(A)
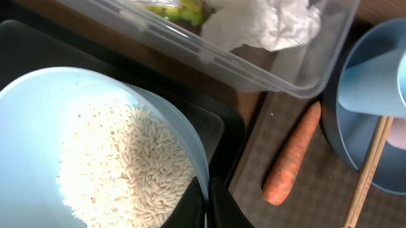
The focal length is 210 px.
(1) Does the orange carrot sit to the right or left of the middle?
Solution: right
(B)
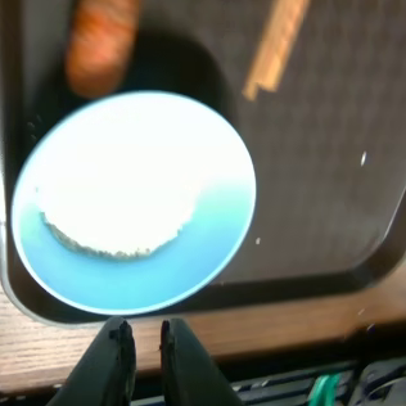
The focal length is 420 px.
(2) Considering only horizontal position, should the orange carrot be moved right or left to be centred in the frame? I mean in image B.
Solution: right
